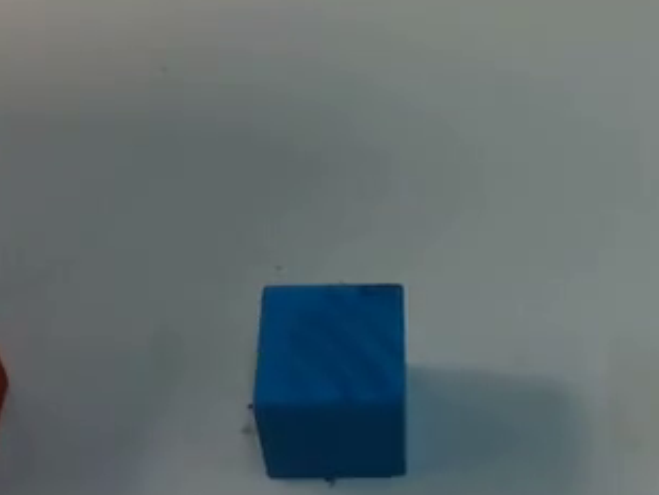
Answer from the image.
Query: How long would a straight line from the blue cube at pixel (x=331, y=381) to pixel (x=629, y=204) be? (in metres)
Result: 0.175 m
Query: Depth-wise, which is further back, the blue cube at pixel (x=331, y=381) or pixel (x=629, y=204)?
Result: It would be pixel (x=629, y=204).
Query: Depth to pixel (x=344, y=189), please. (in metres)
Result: 0.552 m from the camera.
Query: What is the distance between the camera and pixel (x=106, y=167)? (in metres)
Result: Estimated at 0.568 m.
